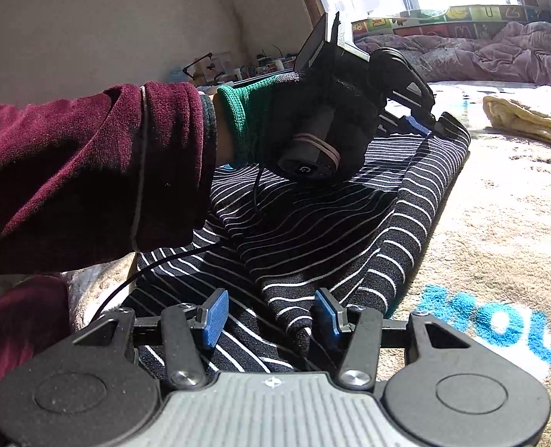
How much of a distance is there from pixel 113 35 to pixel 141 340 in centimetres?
214.1

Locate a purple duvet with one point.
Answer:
(506, 51)

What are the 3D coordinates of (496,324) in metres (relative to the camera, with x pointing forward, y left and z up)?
(0.105, -0.110, -0.050)

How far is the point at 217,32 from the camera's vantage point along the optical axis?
1934 mm

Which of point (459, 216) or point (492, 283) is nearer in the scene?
point (492, 283)

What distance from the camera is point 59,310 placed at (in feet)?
0.822

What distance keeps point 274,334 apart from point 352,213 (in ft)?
0.343

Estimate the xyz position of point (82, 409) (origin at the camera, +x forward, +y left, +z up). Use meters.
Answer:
(0.038, 0.038, -0.037)

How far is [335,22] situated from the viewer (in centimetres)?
22.6

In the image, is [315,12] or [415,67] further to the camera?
[315,12]

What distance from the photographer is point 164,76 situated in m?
1.727

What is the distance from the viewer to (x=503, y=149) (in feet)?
0.880

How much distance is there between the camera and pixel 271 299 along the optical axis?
0.509ft

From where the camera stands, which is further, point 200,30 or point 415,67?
point 200,30

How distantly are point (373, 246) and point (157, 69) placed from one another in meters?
2.071

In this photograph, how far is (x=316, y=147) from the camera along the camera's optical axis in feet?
0.676

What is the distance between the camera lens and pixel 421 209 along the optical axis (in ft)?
0.592

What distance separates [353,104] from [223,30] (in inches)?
93.01
